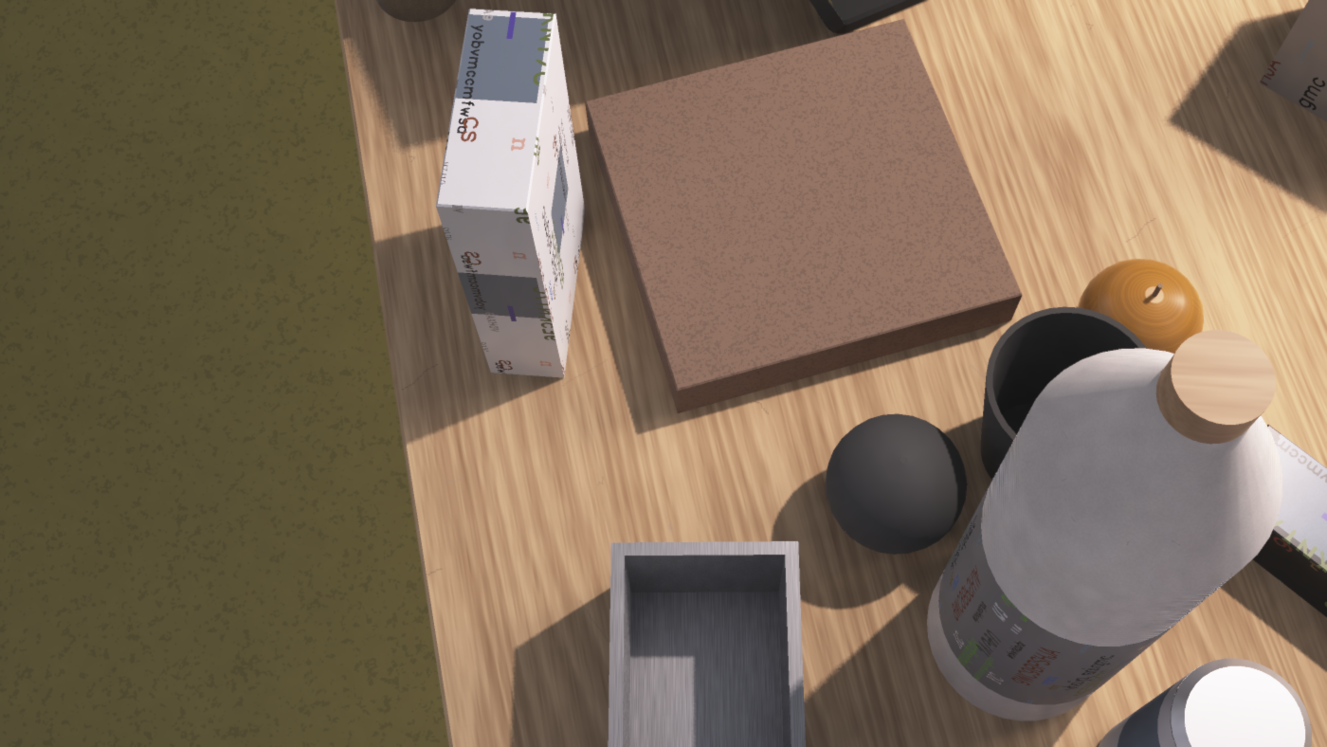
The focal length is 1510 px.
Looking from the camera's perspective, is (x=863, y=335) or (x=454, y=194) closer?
(x=454, y=194)

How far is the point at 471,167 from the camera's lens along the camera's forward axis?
630 millimetres

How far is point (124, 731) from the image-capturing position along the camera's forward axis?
155.8 cm

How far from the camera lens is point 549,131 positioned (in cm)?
66.6

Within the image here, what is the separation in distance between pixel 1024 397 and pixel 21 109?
4.930 ft

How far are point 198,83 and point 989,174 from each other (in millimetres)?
1309

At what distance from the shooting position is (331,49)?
6.173 ft

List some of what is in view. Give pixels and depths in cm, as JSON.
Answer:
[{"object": "bottle", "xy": [1108, 522], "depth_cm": 48.5}]

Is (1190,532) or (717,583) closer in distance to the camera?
(1190,532)

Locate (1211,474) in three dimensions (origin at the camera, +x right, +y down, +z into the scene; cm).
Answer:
(16.8, 3.1, 46.2)

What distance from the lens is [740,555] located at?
2.220ft

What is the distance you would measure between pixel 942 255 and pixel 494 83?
25.6 cm

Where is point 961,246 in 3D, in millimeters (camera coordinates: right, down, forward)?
(152, -65, 772)

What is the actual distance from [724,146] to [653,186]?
44mm

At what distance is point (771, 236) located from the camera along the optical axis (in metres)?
0.777

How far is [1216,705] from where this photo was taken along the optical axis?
0.578 meters

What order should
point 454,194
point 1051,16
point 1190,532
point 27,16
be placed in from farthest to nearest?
point 27,16 → point 1051,16 → point 454,194 → point 1190,532

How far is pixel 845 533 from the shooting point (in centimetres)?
74.7
